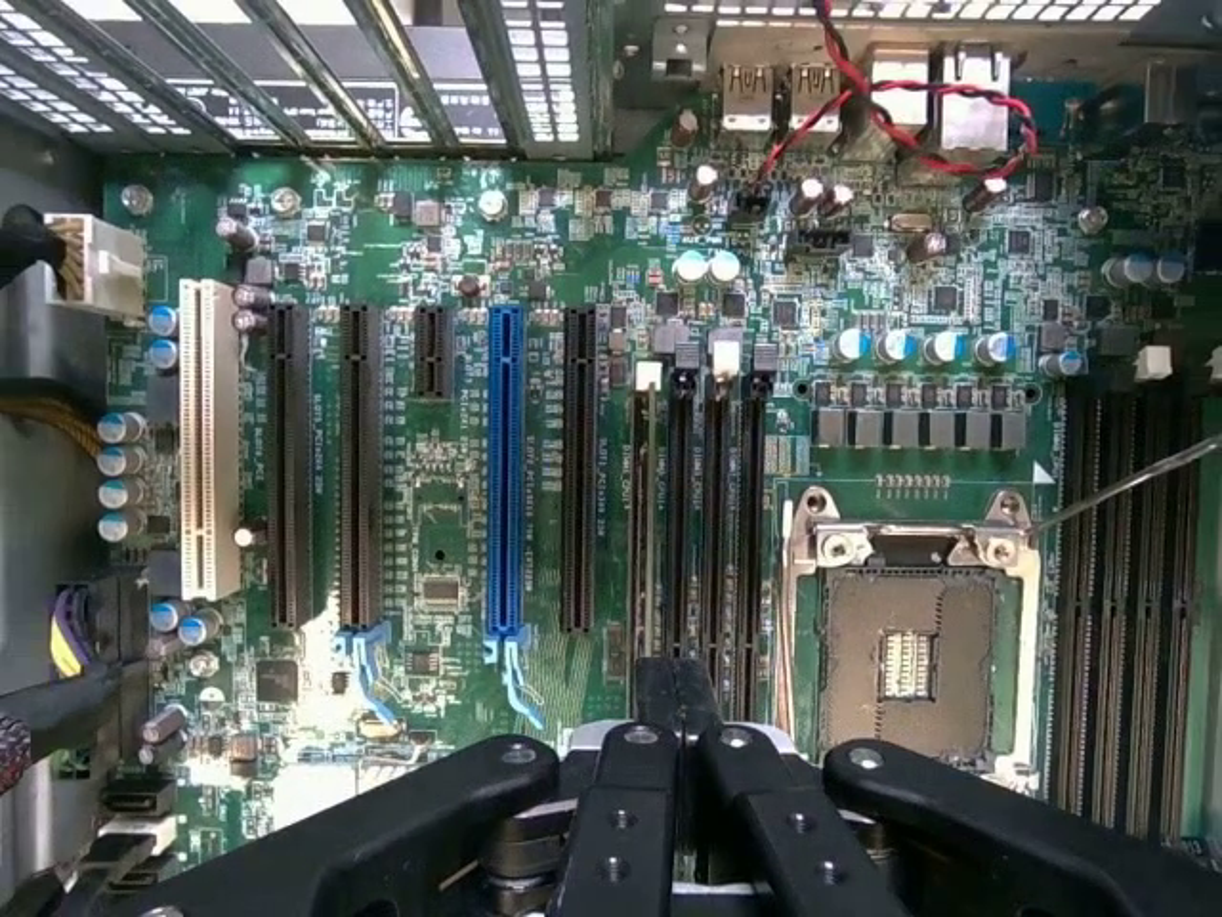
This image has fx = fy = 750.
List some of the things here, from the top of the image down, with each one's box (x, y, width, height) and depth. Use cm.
- green motherboard: [105, 132, 1117, 732], 20.5 cm
- white power connector: [44, 214, 101, 109], 18.7 cm

